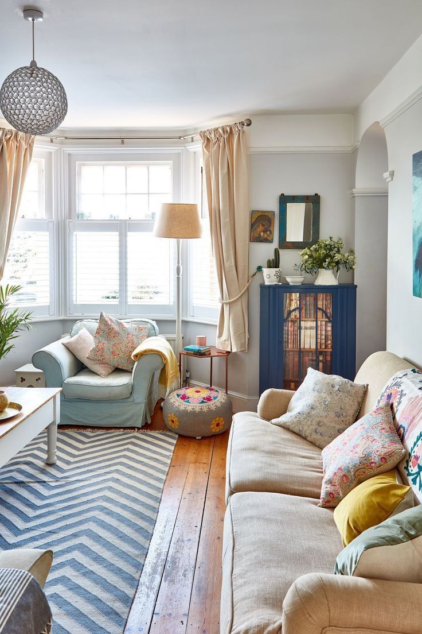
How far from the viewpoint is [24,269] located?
16.7 ft

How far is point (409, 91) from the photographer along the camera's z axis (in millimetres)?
3102

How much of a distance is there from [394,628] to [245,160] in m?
3.99

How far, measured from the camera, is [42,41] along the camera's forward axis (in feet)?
10.0

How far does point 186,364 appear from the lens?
5.45 metres

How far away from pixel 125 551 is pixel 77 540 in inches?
10.3

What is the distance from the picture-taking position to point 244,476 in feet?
7.66

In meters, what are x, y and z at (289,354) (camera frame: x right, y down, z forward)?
(0.67, 0.32, 4.50)

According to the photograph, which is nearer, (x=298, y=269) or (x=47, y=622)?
(x=47, y=622)

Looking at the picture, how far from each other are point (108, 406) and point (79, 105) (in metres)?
2.49

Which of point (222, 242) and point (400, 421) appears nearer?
point (400, 421)

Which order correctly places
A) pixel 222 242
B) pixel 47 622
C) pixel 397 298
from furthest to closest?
pixel 222 242
pixel 397 298
pixel 47 622

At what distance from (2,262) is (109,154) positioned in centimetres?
154

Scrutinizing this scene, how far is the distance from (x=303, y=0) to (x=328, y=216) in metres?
2.37

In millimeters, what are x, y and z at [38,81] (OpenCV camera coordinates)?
(-836, -1135, 2557)

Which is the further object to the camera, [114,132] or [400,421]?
[114,132]

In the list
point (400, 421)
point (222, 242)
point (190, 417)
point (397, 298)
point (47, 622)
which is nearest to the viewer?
point (47, 622)

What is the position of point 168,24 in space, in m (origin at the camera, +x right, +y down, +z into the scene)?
(-0.23, -1.56, 2.83)

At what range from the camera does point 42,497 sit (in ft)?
10.1

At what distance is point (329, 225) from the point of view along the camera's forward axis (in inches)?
187

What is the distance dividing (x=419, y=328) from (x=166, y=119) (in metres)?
3.07

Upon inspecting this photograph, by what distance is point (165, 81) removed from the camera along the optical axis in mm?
3773

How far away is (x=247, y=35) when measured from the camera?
9.74ft
